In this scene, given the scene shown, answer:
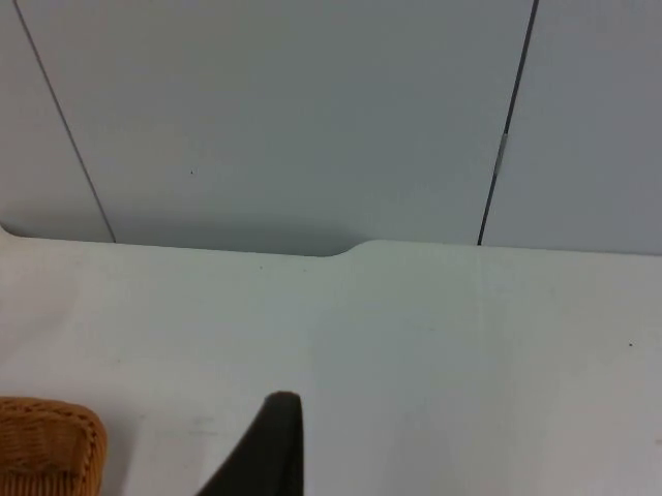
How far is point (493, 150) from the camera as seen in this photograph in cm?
56.7

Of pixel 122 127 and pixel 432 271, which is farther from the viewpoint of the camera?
pixel 432 271

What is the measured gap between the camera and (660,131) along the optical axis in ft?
1.75

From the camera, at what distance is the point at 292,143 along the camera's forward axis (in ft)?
1.93

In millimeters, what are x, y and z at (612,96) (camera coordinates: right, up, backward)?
(227, 136, -510)

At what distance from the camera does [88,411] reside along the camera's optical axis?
0.48m

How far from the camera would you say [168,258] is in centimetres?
67.6

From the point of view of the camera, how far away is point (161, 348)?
59.7 centimetres

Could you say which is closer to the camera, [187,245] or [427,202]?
[427,202]

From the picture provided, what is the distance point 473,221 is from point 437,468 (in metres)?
0.26

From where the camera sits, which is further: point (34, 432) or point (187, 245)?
point (187, 245)

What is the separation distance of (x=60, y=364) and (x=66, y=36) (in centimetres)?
29.0

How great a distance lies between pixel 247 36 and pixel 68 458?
14.01 inches

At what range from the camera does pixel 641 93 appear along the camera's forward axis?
1.656 feet

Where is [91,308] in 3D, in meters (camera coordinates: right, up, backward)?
(-0.237, -0.042, -0.632)

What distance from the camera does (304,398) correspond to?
55.7cm

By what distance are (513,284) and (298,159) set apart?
251mm
